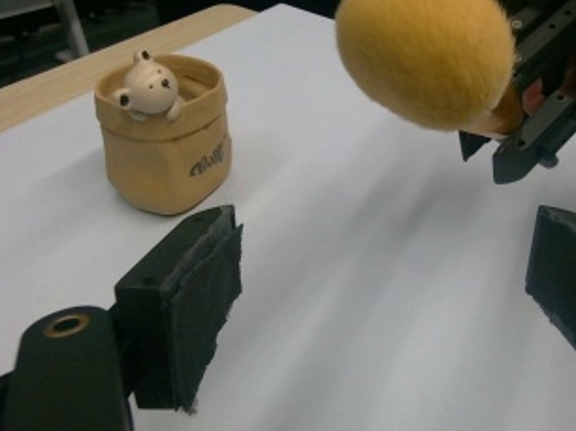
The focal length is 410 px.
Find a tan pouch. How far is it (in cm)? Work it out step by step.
Pixel: (166, 155)
Opposite edges: (104, 143), (227, 126)
Size in pixels = √((227 − 104)² + (143 − 126)²) = 124 px
Real size ≈ 7.4 cm
Depth = focal length × real size / size in pixels = 410 × 7.4 / 124 = 24.5 cm
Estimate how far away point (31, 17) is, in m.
1.606
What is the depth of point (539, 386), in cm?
22.3
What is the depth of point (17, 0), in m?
1.431
